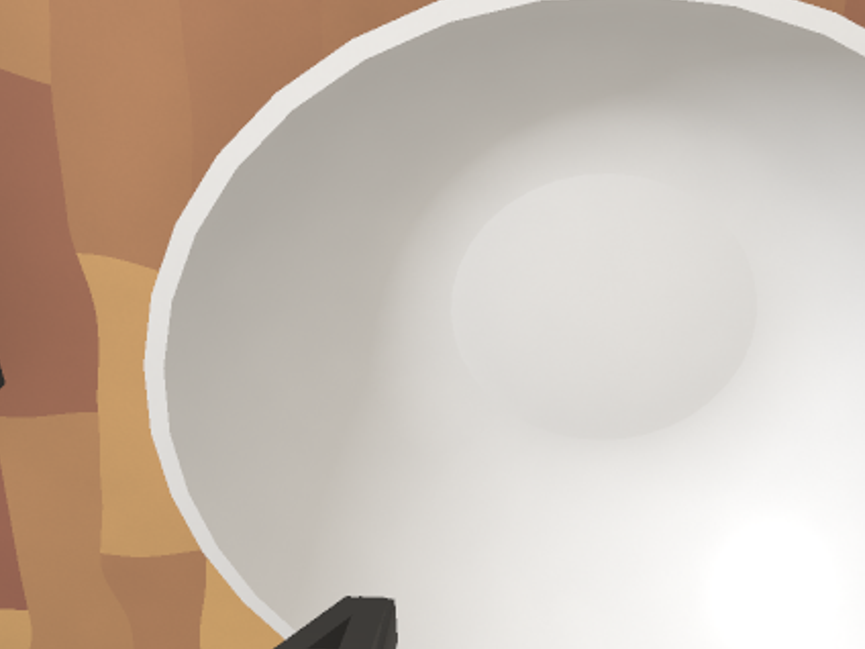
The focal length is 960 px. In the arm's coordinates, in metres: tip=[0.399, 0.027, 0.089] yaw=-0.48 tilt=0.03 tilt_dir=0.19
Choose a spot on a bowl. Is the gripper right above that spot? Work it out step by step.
Bowl: pixel (615, 331)
Where the gripper would land: (666, 282)
Error right in the picture ≈ -0.009 m
Error up in the picture ≈ -0.011 m
Picture right, in the arm's axes = (cos(yaw), sin(yaw)) = (cos(-0.48), sin(-0.48)) = (0.887, -0.462)
Picture up, in the arm's axes = (-sin(yaw), cos(yaw)) = (0.462, 0.887)
Move = error right × picture right + error up × picture up = -0.009 × (0.887, -0.462) + (-0.011) × (0.462, 0.887) = (-0.013, -0.006) m
Goal = tip + move = (0.399, 0.027) + (-0.013, -0.006) = (0.386, 0.021) m
Distance to move = √((-0.013)² + (-0.006)²) = 0.014 m
Lined up (within 0.02 m)? 0.014 < 0.02, so yes
